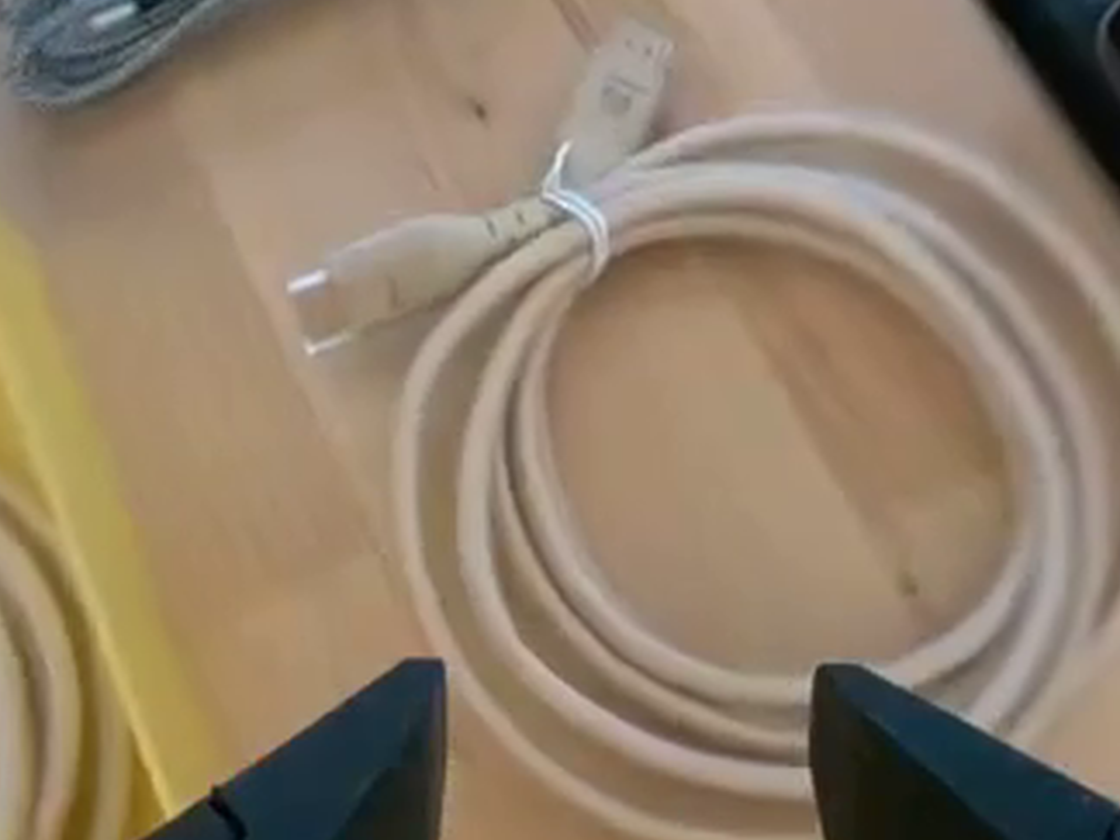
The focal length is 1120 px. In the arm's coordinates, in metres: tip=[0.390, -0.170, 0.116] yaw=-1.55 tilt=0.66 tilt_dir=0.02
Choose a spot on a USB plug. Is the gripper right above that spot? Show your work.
USB plug: pixel (617, 84)
Where the gripper would land: (577, 792)
Gap right in the picture ≈ 0.012 m
Gap up in the picture ≈ 0.161 m
Picture right, in the arm's axes = (cos(yaw), sin(yaw)) = (cos(-1.55), sin(-1.55)) = (0.021, -1.000)
Picture up, in the arm's axes = (-sin(yaw), cos(yaw)) = (1.000, 0.021)
Move = gap right · picture right + gap up · picture up = 0.012 · (0.021, -1.000) + 0.161 · (1.000, 0.021) = (0.161, -0.009) m
Goal = tip + move = (0.390, -0.170) + (0.161, -0.009) = (0.551, -0.179) m
Length of the move = √(0.161² + (-0.009)²) = 0.161 m
Lined up (within 0.02 m)? 0.161 ≥ 0.02, so no
